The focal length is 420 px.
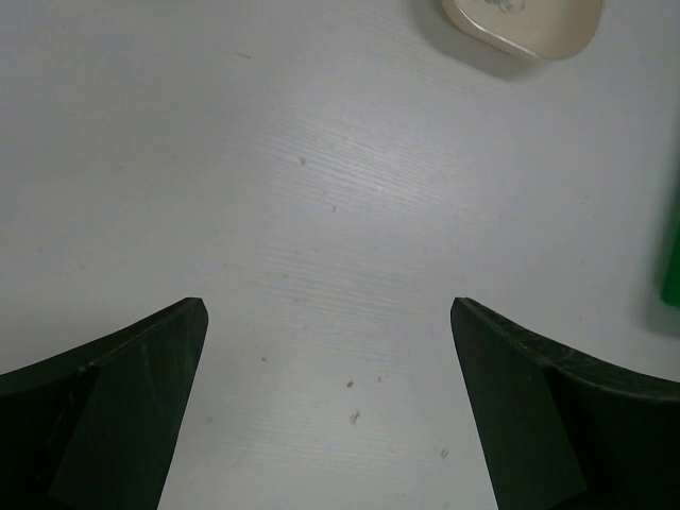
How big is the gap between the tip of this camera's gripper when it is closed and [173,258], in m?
0.17

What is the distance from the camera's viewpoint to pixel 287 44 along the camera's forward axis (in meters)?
0.29

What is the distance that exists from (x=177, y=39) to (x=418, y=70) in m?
0.17

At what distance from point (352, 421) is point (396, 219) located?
0.16m

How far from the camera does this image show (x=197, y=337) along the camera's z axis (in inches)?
5.59

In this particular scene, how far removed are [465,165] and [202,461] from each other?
30.1 cm

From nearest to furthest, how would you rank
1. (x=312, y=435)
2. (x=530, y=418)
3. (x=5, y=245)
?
(x=530, y=418) → (x=5, y=245) → (x=312, y=435)

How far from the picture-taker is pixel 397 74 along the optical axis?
31.7 cm

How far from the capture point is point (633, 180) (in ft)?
1.27

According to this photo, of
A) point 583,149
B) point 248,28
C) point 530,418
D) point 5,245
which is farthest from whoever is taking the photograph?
point 583,149

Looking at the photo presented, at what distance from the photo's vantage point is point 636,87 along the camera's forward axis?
0.38m

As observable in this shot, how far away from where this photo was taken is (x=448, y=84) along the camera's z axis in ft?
1.08

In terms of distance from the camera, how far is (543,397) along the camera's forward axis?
0.273ft

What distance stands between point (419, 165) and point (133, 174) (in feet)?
0.68

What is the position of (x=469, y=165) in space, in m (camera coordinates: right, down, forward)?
(0.103, -0.078, 0.338)

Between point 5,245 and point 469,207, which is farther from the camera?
point 469,207

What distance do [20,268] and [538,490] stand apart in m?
0.30

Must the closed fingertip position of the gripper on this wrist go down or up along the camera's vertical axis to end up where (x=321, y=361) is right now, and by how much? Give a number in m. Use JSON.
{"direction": "down", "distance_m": 0.060}

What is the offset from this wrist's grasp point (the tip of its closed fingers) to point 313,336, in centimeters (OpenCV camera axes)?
(-1.6, 4.0, 16.1)

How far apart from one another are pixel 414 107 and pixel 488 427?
0.27m

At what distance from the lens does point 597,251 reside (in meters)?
0.38

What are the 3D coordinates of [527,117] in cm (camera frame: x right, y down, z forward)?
(15.7, -12.2, 35.1)

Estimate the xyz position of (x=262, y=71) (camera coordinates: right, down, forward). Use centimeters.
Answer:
(-5.6, -13.2, 28.9)

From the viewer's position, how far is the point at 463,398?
351 millimetres

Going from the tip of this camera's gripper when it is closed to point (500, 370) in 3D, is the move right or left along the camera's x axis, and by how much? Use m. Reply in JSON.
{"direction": "right", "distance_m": 0.046}

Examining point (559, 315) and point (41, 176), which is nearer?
point (41, 176)

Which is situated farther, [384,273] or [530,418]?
[384,273]
